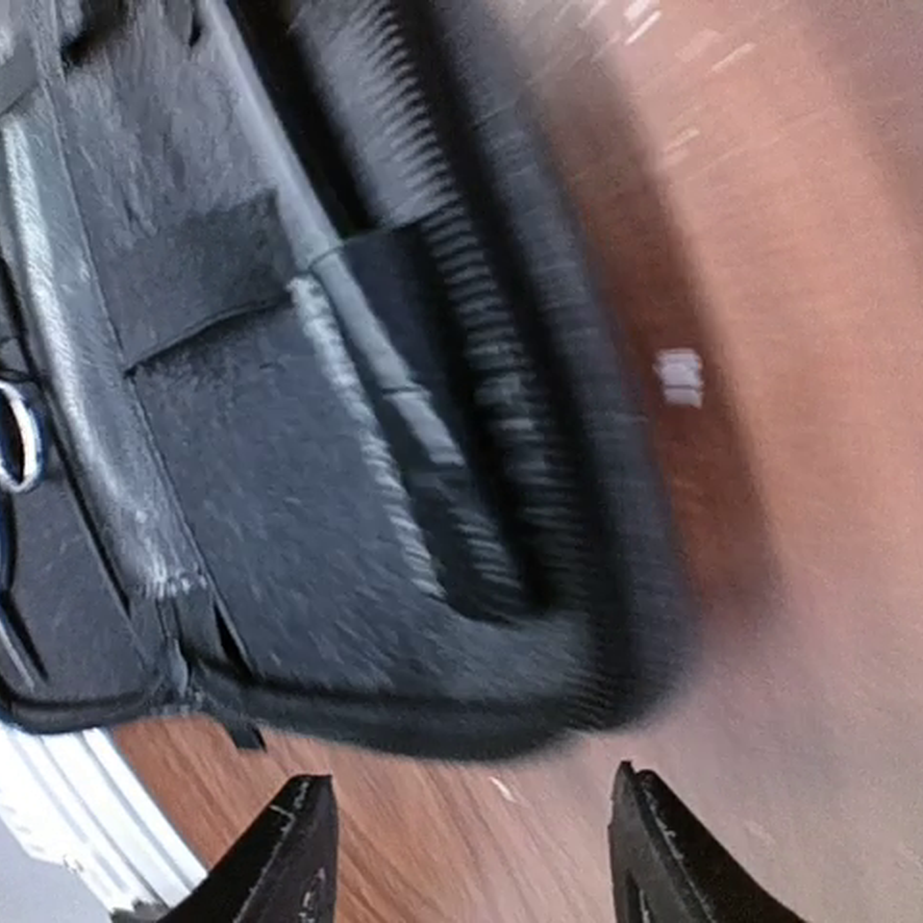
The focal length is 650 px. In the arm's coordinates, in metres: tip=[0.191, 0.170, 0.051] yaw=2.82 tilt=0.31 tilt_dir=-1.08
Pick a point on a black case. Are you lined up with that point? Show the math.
Black case: pixel (262, 241)
Spot straight below the gripper: (501, 719)
Gap right in the picture ≈ -0.038 m
Gap up in the picture ≈ 0.088 m
Picture right, in the arm's axes = (cos(yaw), sin(yaw)) = (cos(2.82), sin(2.82)) = (-0.949, 0.316)
Picture up, in the arm's axes = (-sin(yaw), cos(yaw)) = (-0.316, -0.949)
Move = gap right × picture right + gap up × picture up = -0.038 × (-0.949, 0.316) + 0.088 × (-0.316, -0.949) = (0.008, -0.096) m
New position = tip + move = (0.191, 0.170) + (0.008, -0.096) = (0.199, 0.074) m
Length of the move = √(0.008² + (-0.096)²) = 0.096 m
Lined up (within 0.02 m)? 0.096 ≥ 0.02, so no
